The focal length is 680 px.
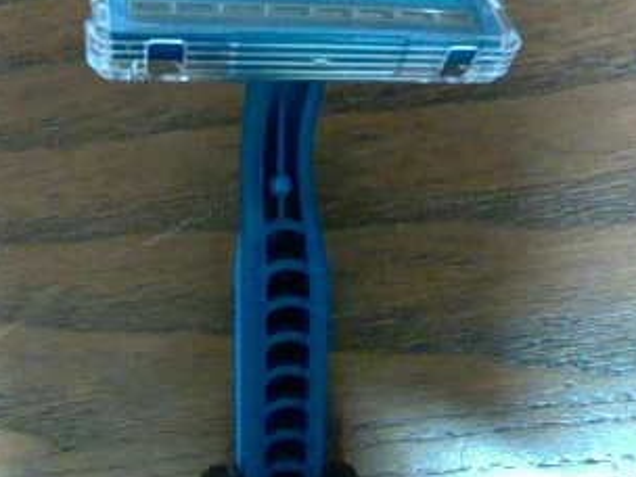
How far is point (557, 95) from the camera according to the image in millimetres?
85

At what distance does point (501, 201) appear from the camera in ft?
0.29

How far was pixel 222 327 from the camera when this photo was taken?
0.09 m

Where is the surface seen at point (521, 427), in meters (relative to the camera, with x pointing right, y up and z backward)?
(0.027, -0.026, -0.093)

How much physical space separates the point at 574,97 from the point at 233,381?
57mm

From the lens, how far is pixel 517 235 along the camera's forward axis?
88 mm

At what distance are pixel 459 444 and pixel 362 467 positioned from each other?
1.4 cm

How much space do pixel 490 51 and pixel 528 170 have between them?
0.02 metres

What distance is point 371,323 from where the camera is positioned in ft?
0.30

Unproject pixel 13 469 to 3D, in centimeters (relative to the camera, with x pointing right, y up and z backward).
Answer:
(-4.7, -3.5, -9.9)

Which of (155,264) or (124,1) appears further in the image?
(155,264)

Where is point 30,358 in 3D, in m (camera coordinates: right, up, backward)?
(-0.042, -0.018, -0.095)

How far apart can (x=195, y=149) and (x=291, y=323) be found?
1.02 inches

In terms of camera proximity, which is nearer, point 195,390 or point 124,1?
point 124,1

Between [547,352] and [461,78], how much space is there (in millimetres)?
38

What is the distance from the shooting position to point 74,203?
9.1 cm

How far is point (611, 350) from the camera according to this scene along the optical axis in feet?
0.30

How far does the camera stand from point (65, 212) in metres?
0.09

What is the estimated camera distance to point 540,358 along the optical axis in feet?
0.30

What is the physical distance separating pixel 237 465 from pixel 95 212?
0.135ft
